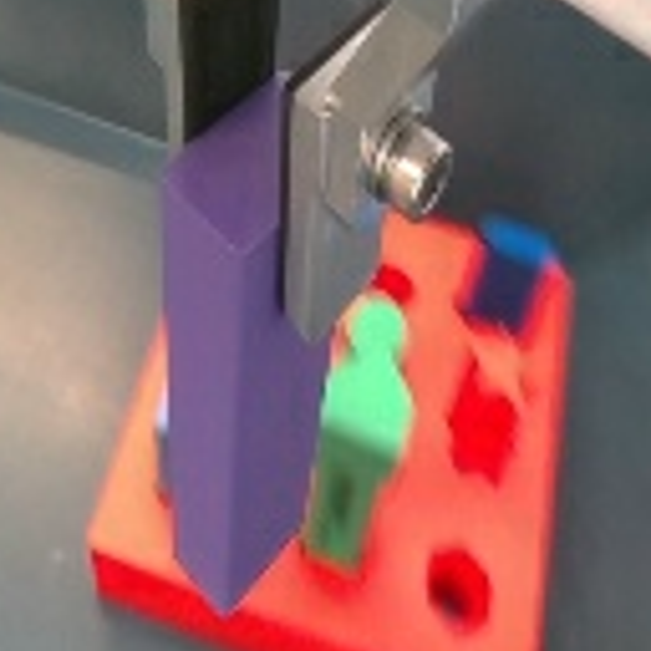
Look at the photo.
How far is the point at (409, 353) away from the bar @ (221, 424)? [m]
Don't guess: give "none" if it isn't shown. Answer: ~0.324 m.
